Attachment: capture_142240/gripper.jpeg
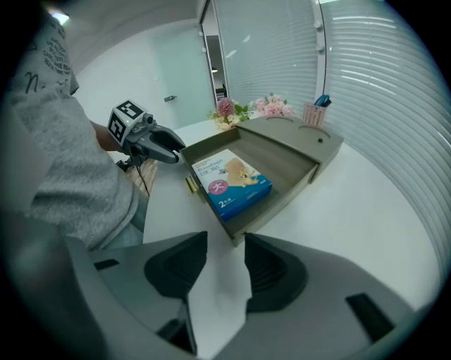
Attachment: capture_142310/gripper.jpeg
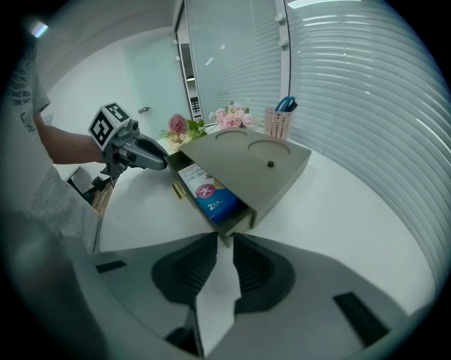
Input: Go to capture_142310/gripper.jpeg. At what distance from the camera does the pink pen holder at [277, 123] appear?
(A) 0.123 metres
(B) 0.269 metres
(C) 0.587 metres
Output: (B)
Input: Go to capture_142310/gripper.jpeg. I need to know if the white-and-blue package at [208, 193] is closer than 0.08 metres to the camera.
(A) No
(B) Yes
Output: (A)
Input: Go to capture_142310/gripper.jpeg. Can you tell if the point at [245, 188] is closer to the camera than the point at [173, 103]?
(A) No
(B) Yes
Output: (B)
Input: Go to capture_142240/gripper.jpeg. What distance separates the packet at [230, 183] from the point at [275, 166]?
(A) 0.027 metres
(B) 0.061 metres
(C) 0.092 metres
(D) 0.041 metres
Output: (C)
